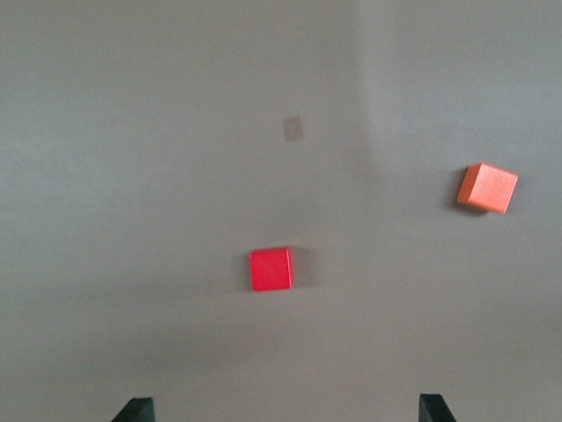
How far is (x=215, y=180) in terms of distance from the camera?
59.3 centimetres

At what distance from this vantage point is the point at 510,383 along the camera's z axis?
1.876 ft

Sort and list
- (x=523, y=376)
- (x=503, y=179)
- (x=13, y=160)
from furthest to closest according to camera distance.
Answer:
(x=13, y=160) → (x=523, y=376) → (x=503, y=179)

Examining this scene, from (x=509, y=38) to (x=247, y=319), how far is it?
0.500m

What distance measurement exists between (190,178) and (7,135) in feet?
0.798

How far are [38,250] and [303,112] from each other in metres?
0.395

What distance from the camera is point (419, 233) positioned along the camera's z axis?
57.5 centimetres

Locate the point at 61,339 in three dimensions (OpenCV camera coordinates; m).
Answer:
(-0.295, 0.174, 0.616)

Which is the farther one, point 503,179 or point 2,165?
point 2,165

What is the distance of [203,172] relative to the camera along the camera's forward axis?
1.948ft

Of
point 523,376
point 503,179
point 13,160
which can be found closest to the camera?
point 503,179

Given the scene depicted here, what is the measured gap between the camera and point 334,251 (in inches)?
23.02

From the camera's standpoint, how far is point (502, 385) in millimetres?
573

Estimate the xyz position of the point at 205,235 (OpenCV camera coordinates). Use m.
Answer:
(-0.098, 0.033, 0.597)

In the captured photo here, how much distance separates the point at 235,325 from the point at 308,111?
11.73 inches

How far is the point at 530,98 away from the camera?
55.8 cm

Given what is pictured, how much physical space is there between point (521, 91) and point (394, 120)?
0.552 feet

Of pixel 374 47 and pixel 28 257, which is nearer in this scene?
pixel 374 47

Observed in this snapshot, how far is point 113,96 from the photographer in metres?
0.599

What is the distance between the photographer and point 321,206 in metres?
0.584

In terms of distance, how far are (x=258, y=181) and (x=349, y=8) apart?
9.74 inches

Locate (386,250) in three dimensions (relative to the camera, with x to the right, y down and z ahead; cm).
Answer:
(13.9, 5.3, 57.9)

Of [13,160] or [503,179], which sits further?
[13,160]
